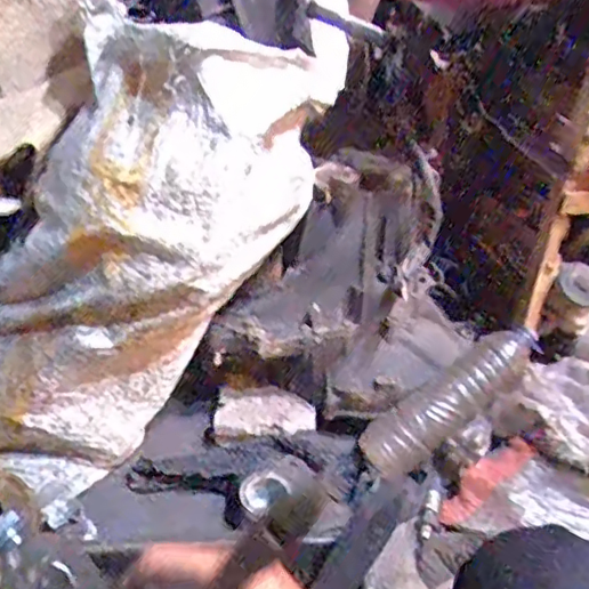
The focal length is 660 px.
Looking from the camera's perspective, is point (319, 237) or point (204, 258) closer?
point (204, 258)

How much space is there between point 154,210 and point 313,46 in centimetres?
29.7

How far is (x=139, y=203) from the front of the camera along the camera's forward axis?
71.1 cm

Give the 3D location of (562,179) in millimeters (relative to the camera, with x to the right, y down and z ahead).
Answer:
(357, -153, 872)

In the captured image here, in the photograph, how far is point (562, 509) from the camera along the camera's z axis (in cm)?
87.9

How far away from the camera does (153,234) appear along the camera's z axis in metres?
0.727

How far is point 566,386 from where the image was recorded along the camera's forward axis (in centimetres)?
90.5

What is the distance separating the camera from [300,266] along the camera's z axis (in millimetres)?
960

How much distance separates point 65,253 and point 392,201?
1.457 ft

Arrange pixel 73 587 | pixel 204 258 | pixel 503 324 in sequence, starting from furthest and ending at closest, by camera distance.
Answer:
pixel 503 324 > pixel 204 258 > pixel 73 587

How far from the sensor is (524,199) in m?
0.903

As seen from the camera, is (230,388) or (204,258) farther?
(230,388)

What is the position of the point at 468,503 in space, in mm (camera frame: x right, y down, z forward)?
(249, 300, 930)

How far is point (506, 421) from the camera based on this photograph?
0.941 m

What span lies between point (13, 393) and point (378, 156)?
0.599 metres

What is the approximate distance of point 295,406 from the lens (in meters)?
1.028

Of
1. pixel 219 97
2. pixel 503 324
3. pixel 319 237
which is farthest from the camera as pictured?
pixel 503 324

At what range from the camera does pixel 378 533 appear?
3.072 feet

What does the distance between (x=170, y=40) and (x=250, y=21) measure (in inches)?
5.80

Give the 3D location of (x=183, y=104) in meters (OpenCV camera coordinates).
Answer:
(-0.115, -0.196, 0.683)

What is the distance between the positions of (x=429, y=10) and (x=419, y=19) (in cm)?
3.1

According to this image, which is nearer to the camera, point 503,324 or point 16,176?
point 16,176

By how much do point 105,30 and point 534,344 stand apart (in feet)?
2.384
